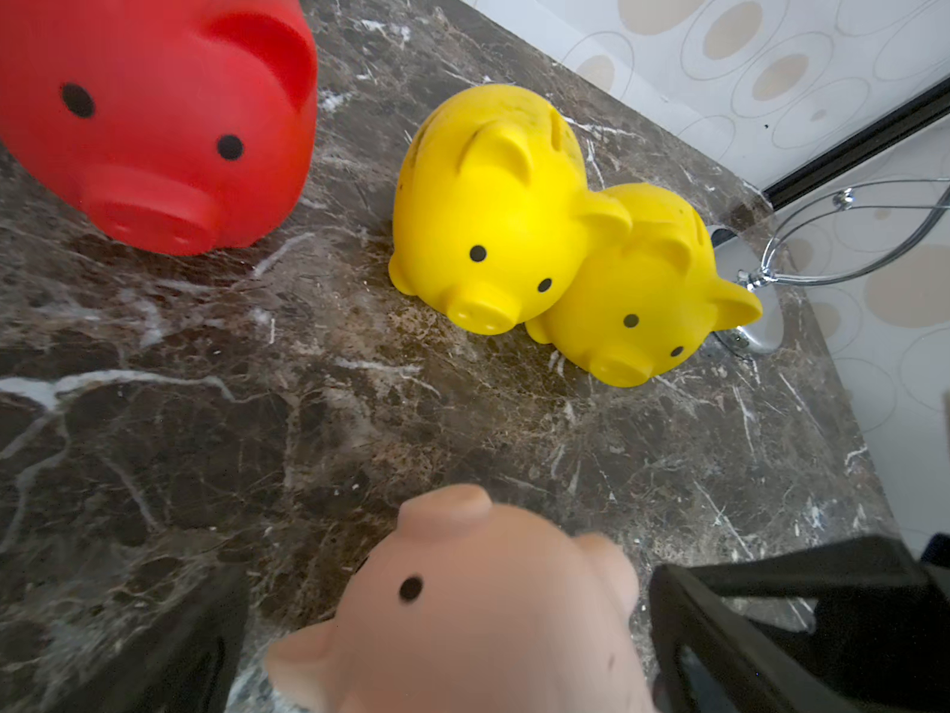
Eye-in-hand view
[request] To point my fingers straight at the pig at [500, 216], up or down in my image?
a: down b: up
[reply] b
[request] how far till the fingertips are even with the pig at [500, 216]
a: 162 millimetres b: 55 millimetres c: 78 millimetres d: 113 millimetres
[reply] d
[request] Sideways adjustment for the red piggy bank at [148, 103]?
a: 83 millimetres to the left b: 83 millimetres to the right
[reply] a
[request] How far does the hand have to reach forward to get level with the red piggy bank at [148, 103]?
a: 109 millimetres b: 175 millimetres c: 42 millimetres d: 68 millimetres
[reply] d
[request] Please report the left/right offset of the pig at [500, 216] from the gripper.
a: 23 millimetres to the left b: 23 millimetres to the right
[reply] b
